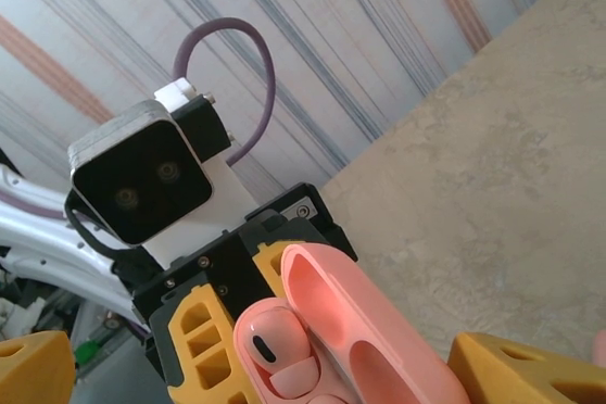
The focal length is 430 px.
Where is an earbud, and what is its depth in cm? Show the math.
Location: (276, 341)
Endpoints: (258, 314), (309, 390)
Span in pixels = √((309 − 258)² + (390 − 314)²) = 92 px
True span ≈ 2.0 cm
Depth = focal length × true span / span in pixels = 430 × 2.0 / 92 = 9.3 cm
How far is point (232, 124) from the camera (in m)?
0.703
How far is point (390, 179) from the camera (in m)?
0.595
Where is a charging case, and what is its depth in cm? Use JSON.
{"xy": [378, 365], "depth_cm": 8.5}
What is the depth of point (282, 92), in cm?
69.2
